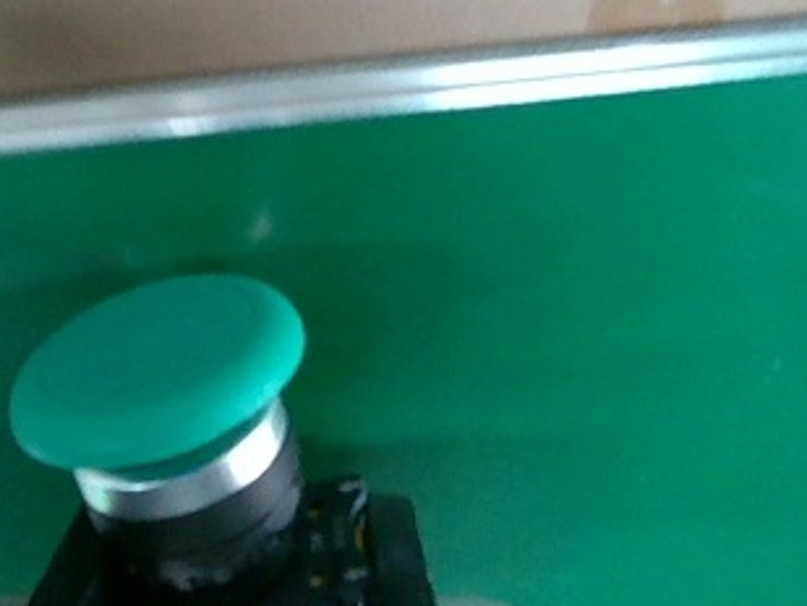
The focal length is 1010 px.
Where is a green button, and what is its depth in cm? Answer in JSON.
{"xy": [171, 364], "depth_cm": 13.2}
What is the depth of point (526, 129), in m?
0.156
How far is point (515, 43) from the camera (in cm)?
21.9
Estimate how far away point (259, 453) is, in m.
0.126
